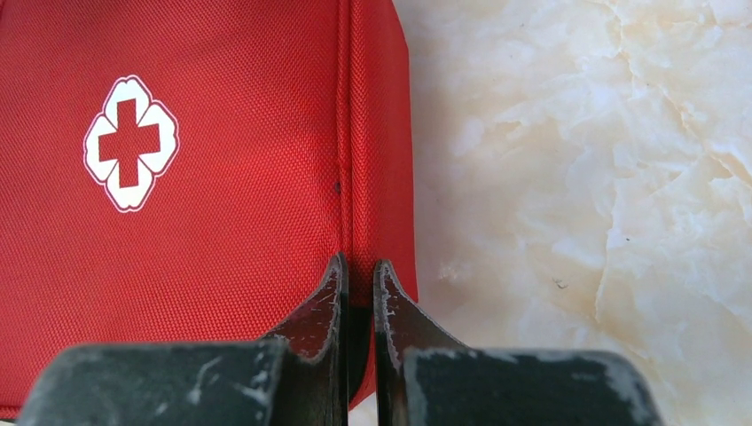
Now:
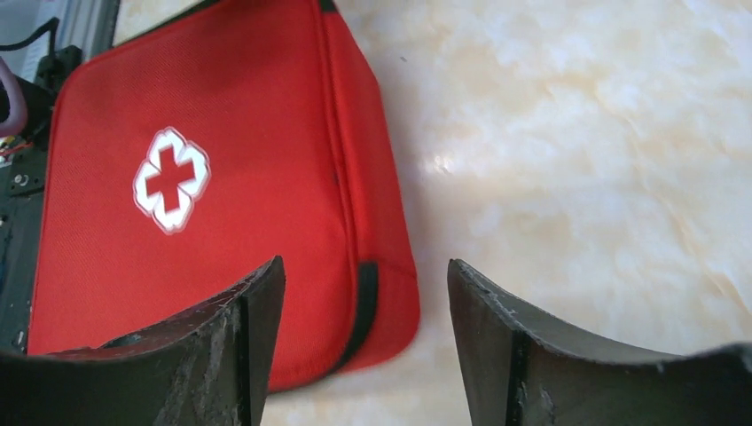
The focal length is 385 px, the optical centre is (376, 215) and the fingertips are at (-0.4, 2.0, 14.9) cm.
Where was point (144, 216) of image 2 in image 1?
[93, 183]
